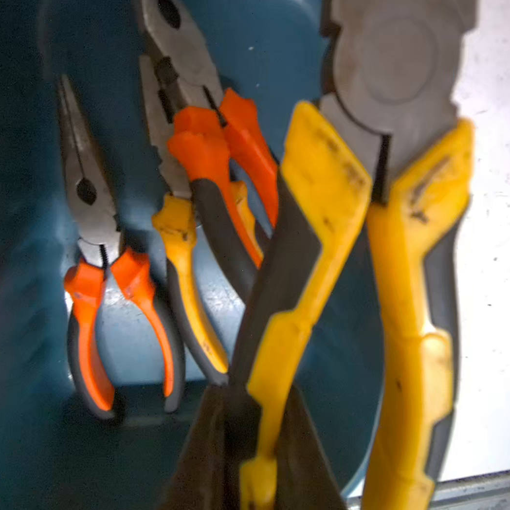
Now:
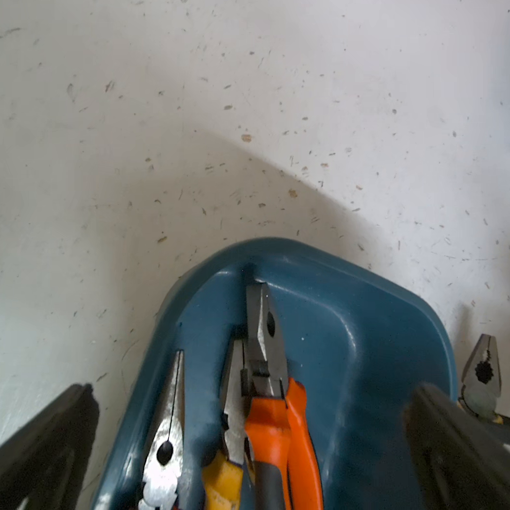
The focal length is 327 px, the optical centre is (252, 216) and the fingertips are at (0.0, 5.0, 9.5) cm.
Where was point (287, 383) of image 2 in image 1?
[221, 93]
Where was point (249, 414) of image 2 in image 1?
[172, 134]
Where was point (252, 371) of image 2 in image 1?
[164, 83]
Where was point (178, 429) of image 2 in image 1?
[94, 166]
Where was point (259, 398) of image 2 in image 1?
[178, 113]
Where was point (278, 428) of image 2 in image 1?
[198, 134]
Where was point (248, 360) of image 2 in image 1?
[158, 73]
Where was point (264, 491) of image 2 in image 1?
[204, 211]
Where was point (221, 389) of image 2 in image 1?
[143, 121]
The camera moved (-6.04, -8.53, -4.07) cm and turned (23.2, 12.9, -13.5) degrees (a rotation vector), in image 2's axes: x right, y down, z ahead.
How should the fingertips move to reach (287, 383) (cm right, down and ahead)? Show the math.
Match in image 1: (221, 93)
Lens distortion: small, but non-square pixels can throw off triangulation
Depth by eye ~ 18.5 cm
Right of the camera ~ 2.0 cm
Down from the camera ~ 8.8 cm
From the fingertips = (right, down, depth) - fingertips = (2.0, 8.8, 18.5) - (0.0, 5.0, 9.5) = (2.0, 3.8, 9.0) cm
If I closed now, would that point be between the fingertips? no
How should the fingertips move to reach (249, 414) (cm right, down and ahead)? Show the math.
Match in image 1: (172, 134)
Lens distortion: small, but non-square pixels can throw off triangulation
Depth by eye ~ 17.1 cm
Right of the camera ~ -0.2 cm
Down from the camera ~ 9.7 cm
From the fingertips = (right, down, depth) - fingertips = (-0.2, 9.7, 17.1) - (0.0, 5.0, 9.5) = (-0.2, 4.7, 7.6) cm
If I closed now, would that point be between the fingertips? no
